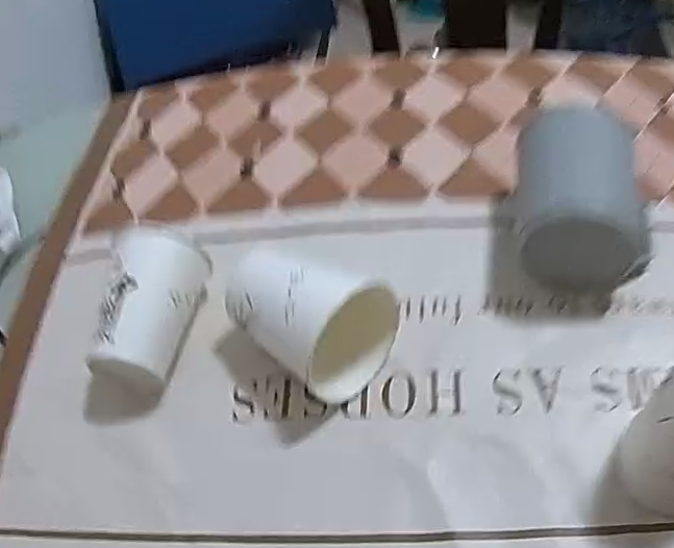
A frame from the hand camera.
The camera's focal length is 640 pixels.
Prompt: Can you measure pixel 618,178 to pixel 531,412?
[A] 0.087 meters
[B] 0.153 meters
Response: B

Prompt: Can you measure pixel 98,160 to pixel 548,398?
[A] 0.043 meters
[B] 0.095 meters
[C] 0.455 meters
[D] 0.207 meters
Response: C

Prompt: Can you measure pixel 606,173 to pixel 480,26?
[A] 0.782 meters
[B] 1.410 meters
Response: A

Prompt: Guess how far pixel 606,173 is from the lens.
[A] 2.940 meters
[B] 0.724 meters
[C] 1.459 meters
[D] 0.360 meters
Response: D

